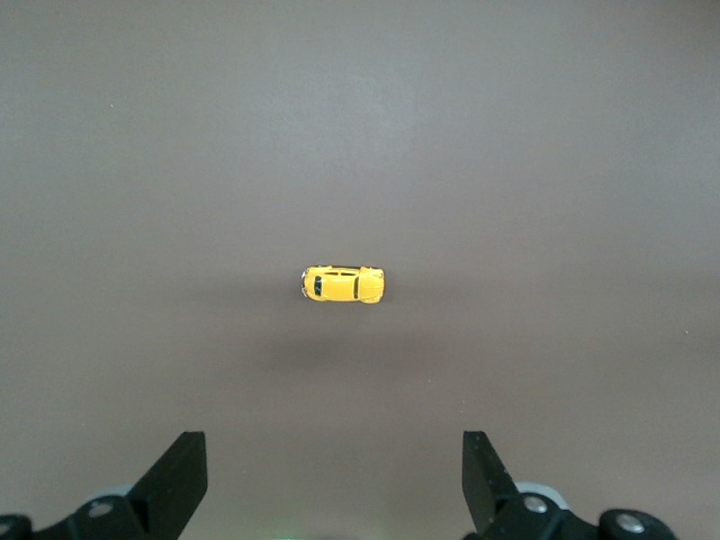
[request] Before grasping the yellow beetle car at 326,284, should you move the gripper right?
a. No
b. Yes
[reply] a
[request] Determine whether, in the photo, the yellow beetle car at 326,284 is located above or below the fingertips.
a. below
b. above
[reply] b
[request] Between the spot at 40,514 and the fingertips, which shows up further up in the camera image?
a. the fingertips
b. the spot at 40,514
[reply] a
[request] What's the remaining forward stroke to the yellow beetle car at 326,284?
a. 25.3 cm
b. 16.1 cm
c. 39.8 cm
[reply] c
